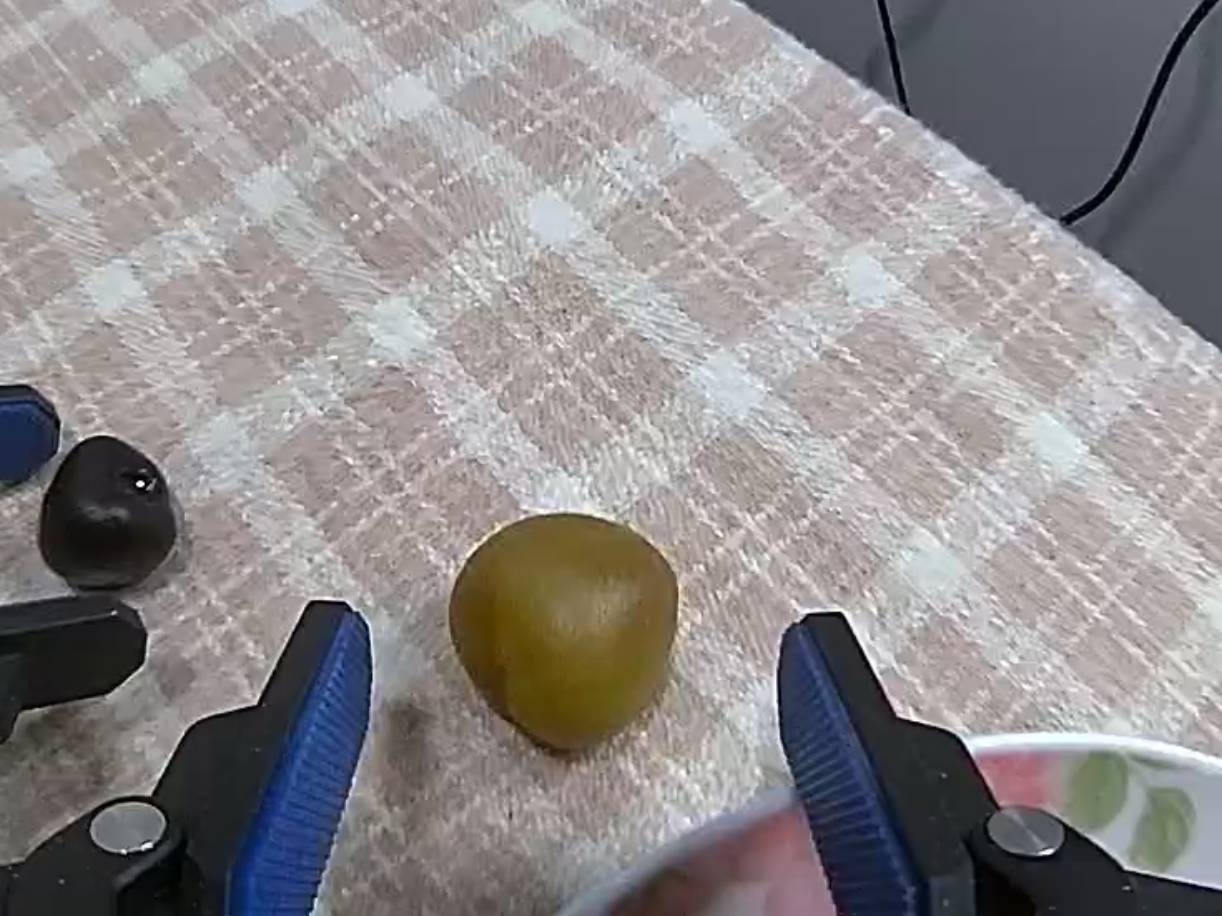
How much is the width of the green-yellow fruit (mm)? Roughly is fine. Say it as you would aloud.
thirty-four millimetres
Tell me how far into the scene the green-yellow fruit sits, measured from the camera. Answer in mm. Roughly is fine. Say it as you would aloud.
one hundred thirty-six millimetres
